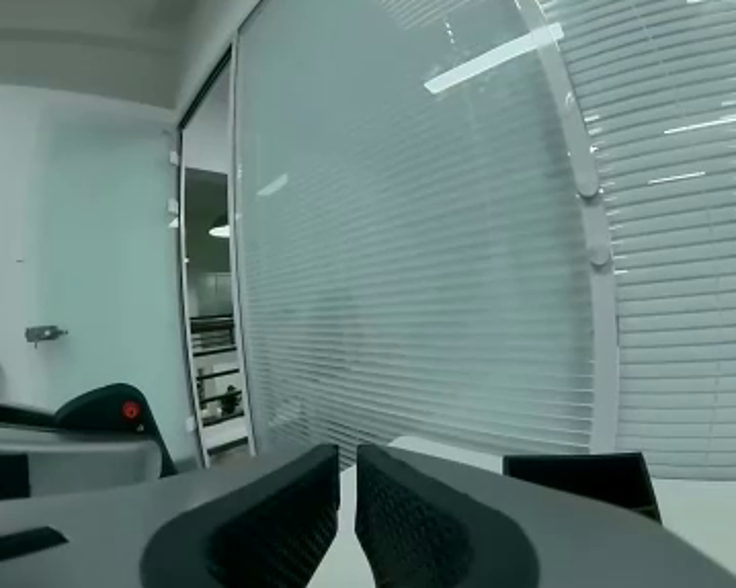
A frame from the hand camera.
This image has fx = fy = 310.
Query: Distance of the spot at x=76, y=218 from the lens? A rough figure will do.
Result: 53 inches
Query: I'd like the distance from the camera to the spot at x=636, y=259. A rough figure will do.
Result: 14 inches
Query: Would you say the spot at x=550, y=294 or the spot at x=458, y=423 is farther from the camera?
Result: the spot at x=458, y=423
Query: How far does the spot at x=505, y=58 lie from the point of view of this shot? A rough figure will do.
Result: 18 inches
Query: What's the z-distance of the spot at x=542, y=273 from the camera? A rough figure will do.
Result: 18 inches
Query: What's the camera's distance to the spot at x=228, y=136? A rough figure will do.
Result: 46 inches
